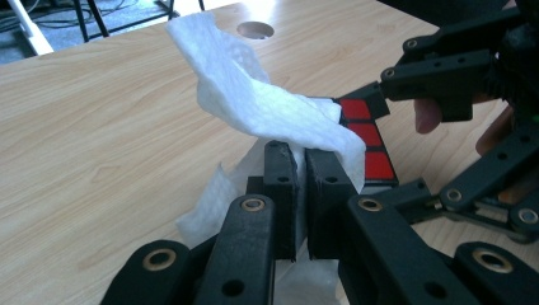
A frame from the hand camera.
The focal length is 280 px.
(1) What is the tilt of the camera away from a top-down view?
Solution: 41 deg
